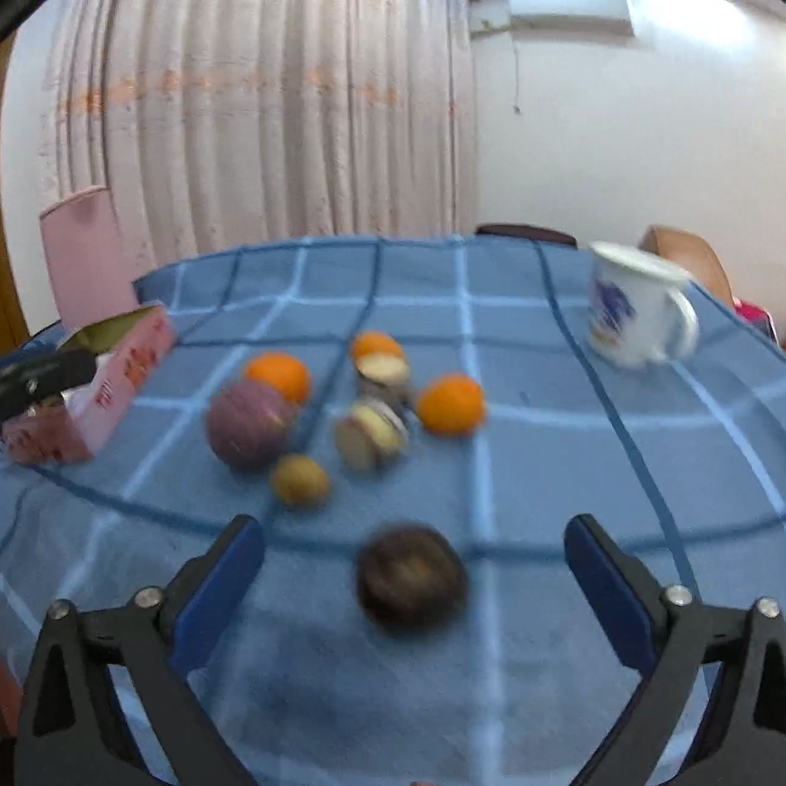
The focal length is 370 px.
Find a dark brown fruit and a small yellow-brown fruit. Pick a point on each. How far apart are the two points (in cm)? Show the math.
Dark brown fruit: pixel (411, 577), depth ≈ 12.3 cm
Small yellow-brown fruit: pixel (300, 484), depth ≈ 16.8 cm
Gap across the image ≈ 5.8 cm
Depth gap = 16.8 − 12.3 = 4.5 cm
Straight-line distance = √(gap across the image² + depth gap²) = √(5.8² + 4.5²) = 7.3 cm
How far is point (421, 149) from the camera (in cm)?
175.5
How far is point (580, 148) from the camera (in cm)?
176.5
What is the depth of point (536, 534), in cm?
16.3
